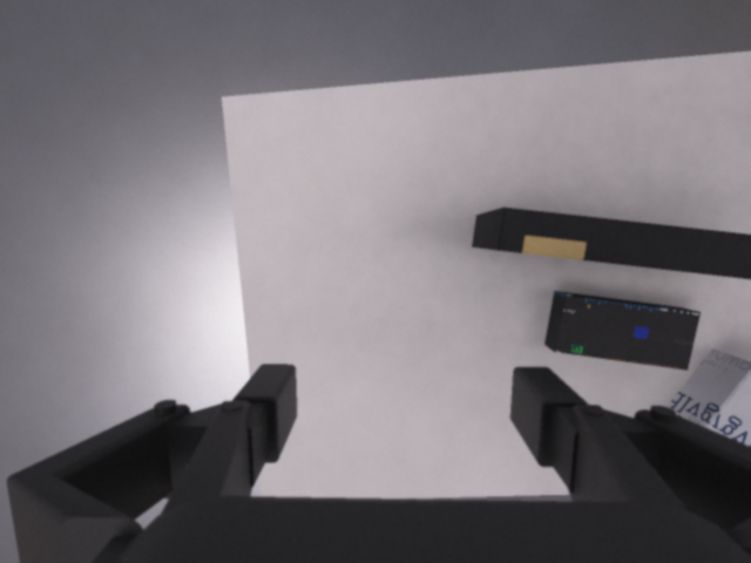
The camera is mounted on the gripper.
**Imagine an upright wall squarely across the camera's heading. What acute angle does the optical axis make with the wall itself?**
7°.

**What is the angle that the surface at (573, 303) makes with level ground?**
2°.

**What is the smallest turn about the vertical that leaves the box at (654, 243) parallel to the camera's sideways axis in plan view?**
7°.

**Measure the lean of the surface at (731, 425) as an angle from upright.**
90°.

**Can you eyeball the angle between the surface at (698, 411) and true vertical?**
0°.

